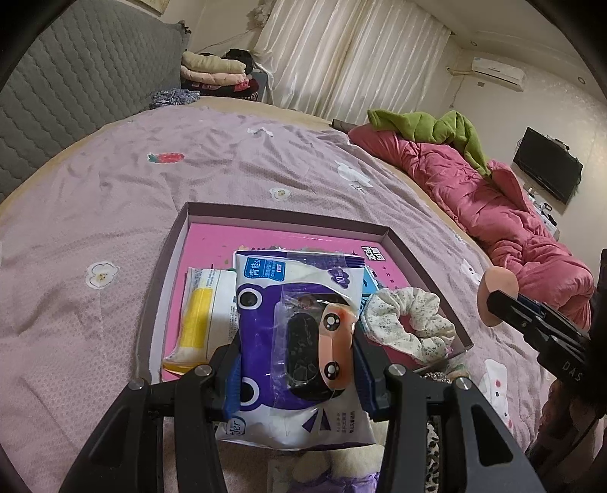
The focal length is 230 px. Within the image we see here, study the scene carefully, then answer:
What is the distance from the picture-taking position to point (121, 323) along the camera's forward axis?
0.147 meters

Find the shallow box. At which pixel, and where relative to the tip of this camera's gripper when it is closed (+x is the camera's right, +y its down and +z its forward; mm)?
(408, 260), offset (155, -41, 179)

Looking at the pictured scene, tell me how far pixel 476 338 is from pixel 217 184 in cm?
47.8

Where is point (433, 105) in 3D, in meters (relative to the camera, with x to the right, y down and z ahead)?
(1.865, -2.248, 2.310)

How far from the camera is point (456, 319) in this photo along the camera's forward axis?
22.2 cm

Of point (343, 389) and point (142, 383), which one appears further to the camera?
point (343, 389)

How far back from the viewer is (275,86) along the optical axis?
6.637 ft

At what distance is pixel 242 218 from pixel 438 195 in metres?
0.778

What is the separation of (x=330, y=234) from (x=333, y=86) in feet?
8.739

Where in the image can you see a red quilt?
[493, 205]

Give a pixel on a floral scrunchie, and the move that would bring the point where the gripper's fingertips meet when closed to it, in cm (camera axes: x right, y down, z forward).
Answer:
(410,322), offset (11.7, 2.7, 9.5)

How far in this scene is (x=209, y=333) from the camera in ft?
0.489

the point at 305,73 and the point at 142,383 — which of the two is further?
the point at 305,73

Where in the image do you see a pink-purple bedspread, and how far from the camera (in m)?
(114, 197), 0.238 m

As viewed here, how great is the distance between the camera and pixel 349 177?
0.526m

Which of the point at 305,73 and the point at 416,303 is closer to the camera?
the point at 416,303

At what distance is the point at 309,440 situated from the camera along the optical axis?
8.2 centimetres

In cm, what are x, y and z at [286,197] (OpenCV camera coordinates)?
(-2.3, -11.2, 37.1)

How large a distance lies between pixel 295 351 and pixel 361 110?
3066mm

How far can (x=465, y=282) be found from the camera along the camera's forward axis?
370 millimetres

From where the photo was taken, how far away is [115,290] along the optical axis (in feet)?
0.533
